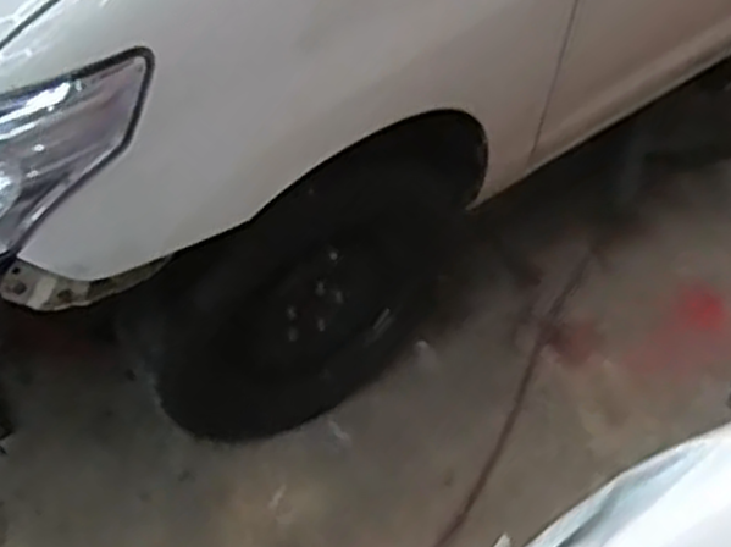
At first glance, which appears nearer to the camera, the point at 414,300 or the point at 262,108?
the point at 262,108

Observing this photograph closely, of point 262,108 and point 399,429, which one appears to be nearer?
point 262,108

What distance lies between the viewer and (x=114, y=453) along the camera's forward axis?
180.4 centimetres

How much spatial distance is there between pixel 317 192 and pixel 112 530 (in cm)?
78.6

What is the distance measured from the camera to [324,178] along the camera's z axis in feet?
4.761

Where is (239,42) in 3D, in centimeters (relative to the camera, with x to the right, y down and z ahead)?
(-16.7, -30.3, 126.1)

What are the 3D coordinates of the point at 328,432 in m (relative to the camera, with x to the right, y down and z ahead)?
(-0.078, 0.328, 1.960)

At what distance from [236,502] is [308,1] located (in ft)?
3.138

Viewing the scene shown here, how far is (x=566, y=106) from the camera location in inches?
74.92

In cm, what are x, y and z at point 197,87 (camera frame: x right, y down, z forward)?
(-22.4, -24.5, 125.9)

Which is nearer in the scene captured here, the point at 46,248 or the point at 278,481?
the point at 46,248

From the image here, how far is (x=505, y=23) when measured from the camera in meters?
1.506

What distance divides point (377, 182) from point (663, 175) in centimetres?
123.8

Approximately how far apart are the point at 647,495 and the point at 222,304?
981 mm

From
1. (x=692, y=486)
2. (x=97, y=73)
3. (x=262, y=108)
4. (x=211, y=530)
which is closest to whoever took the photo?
(x=692, y=486)

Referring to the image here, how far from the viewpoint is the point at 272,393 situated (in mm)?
1855

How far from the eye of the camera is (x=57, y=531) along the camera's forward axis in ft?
5.691

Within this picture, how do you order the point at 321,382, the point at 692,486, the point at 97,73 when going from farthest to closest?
the point at 321,382 → the point at 97,73 → the point at 692,486

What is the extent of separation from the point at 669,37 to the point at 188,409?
1.227 meters

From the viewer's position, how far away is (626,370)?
7.064ft

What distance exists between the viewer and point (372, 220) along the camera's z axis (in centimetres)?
169.7

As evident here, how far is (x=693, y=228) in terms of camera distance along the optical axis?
8.134ft

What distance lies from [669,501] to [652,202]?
6.505 feet
